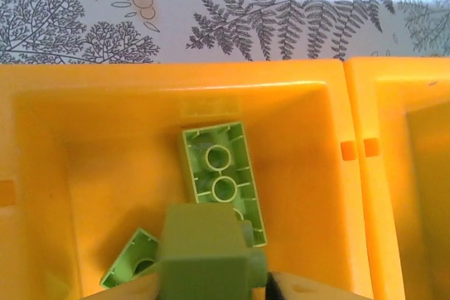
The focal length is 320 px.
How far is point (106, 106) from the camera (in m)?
0.108
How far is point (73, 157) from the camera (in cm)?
15.9
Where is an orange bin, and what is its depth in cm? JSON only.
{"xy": [78, 138], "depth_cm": 15.1}
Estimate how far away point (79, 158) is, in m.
0.161
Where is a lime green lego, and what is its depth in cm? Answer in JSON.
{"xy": [215, 152], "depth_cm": 16.2}
